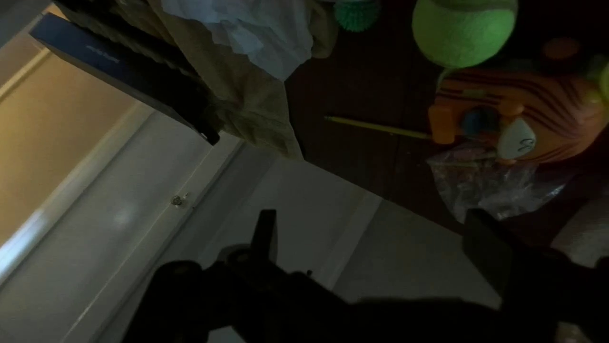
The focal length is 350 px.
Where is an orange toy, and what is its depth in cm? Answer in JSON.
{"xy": [544, 110], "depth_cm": 23.5}
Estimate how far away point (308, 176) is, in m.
2.126
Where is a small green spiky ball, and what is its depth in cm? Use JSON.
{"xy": [356, 13], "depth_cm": 28.5}
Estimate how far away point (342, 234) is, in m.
1.843
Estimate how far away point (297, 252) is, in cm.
191.6
